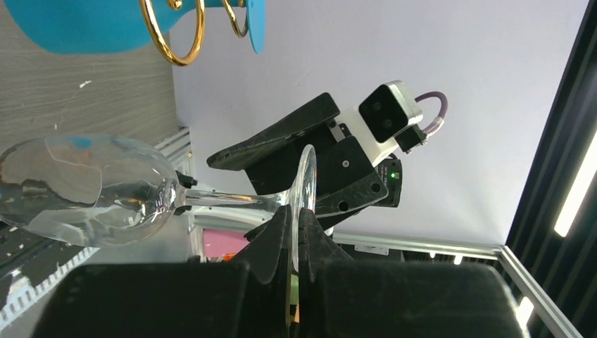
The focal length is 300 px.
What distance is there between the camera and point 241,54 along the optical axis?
2.518 ft

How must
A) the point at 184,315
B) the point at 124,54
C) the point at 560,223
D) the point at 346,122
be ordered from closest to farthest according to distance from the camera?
the point at 184,315
the point at 346,122
the point at 124,54
the point at 560,223

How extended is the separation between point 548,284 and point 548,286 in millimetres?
20

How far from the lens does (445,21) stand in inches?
26.77

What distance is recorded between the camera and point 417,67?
724 millimetres

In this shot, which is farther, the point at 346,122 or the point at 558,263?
the point at 558,263

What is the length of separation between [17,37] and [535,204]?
3009 mm

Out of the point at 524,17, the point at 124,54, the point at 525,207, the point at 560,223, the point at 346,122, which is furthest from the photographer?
the point at 525,207

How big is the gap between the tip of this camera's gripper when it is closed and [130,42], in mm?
197

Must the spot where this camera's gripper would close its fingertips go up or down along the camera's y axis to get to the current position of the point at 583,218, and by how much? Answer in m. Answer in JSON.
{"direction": "down", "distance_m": 0.293}

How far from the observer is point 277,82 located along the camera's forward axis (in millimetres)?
782

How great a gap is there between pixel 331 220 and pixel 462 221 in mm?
751

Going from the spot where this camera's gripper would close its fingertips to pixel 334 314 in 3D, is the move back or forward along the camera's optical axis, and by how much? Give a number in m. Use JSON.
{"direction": "back", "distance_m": 0.118}

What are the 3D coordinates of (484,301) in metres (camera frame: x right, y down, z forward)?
(0.019, 0.014, 0.031)

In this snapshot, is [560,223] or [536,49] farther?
[560,223]

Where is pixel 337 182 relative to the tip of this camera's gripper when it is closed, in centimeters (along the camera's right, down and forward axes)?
(3.6, -0.8, 10.6)

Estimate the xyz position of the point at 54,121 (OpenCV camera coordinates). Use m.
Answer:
(-0.357, -0.071, 0.441)

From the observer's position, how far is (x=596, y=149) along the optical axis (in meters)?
1.854

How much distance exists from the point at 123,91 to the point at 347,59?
497 mm

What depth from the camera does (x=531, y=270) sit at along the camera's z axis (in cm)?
234.4

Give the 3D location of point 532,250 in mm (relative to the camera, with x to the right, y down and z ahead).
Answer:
(1823, 626, 2341)

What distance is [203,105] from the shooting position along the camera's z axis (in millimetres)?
832

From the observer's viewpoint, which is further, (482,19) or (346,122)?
(482,19)

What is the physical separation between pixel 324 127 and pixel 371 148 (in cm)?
4.7

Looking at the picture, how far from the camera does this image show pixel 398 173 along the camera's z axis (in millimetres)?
336

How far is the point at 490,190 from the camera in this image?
0.814 meters

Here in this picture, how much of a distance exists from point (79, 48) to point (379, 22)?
635 millimetres
